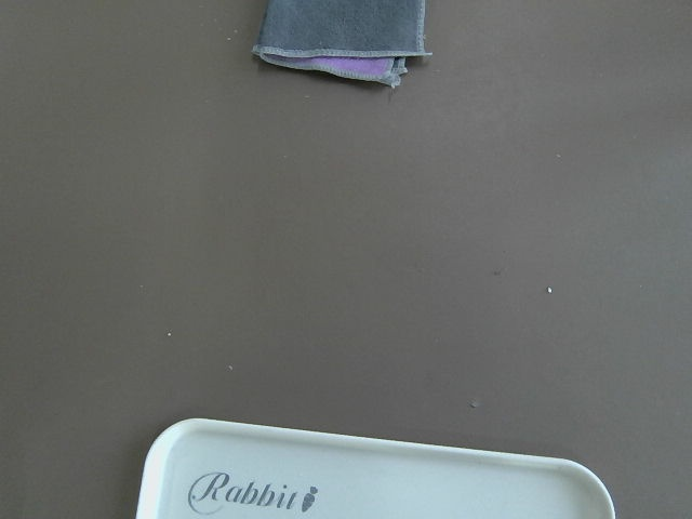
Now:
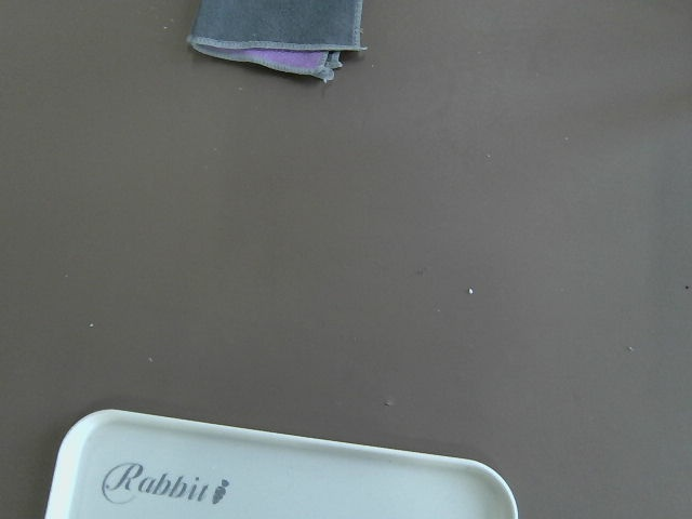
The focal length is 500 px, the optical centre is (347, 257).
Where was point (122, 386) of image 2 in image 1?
[204, 395]
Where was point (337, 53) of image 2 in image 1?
[403, 59]
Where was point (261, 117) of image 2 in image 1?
[329, 124]
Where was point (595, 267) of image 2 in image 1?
[672, 263]
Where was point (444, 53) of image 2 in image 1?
[508, 56]
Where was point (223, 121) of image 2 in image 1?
[291, 129]
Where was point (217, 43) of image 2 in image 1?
[284, 52]
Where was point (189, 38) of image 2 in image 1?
[256, 48]
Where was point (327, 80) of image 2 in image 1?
[394, 86]
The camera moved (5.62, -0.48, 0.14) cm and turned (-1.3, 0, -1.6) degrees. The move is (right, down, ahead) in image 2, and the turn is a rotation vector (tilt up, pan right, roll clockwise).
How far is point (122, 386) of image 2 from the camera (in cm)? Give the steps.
Same point in image 1: (204, 395)
Lens distortion: small
Corrected for the turn = (204, 395) rotated by (1.3, 0, 1.6) degrees = (201, 379)
Shift in x = 201 - 122 = 79 px
Pixels from centre = 201 - 347 = -146 px
Depth = (focal length * move right - pixels from centre * move ahead) / shift = (500 * 5.62 - (-146) * 0.14) / 79 = (2810 - (-20.44)) / 79 = 2830.44 / 79 = 35.8 cm
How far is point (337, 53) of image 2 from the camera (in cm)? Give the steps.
Same point in image 1: (403, 59)
Lens distortion: small
Corrected for the turn = (403, 59) rotated by (1.3, 0, 1.6) degrees = (409, 47)
Shift in x = 409 - 337 = 72 px
Pixels from centre = 409 - 347 = 62 px
Depth = (focal length * move right - pixels from centre * move ahead) / shift = (500 * 5.62 - 62 * 0.14) / 72 = (2810 - 8.68) / 72 = 2801.32 / 72 = 38.9 cm
